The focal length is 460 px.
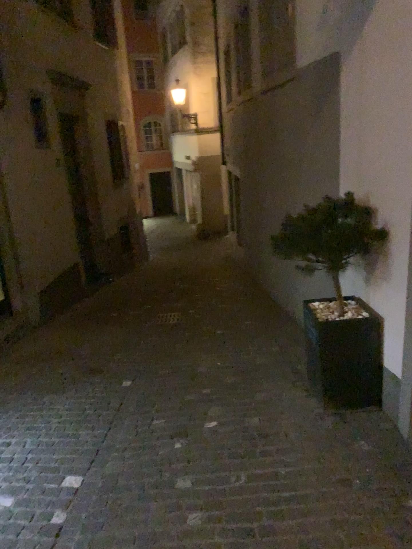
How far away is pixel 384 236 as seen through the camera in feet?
9.73

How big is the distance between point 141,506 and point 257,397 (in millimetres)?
1417

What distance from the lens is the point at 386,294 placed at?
3.02 metres

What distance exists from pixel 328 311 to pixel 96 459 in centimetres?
182

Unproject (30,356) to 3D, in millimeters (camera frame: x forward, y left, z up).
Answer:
(4777, 1831, -916)

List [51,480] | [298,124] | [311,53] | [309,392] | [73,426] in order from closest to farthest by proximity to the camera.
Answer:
[51,480]
[73,426]
[309,392]
[311,53]
[298,124]

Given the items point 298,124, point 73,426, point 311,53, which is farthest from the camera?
point 298,124

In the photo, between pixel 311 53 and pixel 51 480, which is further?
pixel 311 53

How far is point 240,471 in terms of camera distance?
8.63ft

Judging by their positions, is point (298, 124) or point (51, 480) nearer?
point (51, 480)

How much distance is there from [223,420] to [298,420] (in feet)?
1.73

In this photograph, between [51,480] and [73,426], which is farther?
[73,426]

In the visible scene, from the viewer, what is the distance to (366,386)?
10.6 feet

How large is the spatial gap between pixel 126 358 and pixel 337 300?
7.76 ft

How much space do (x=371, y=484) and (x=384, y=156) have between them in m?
1.89

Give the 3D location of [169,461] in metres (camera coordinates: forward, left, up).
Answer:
(2.81, 0.22, -1.19)

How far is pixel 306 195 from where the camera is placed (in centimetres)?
447

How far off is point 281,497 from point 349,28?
305 centimetres

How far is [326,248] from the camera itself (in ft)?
9.51

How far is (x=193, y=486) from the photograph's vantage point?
2.54 meters

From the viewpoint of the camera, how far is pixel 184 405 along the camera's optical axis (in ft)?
11.7

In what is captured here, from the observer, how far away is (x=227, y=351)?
4.75m

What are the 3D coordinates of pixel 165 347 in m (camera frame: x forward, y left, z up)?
(4.98, 0.43, -0.86)
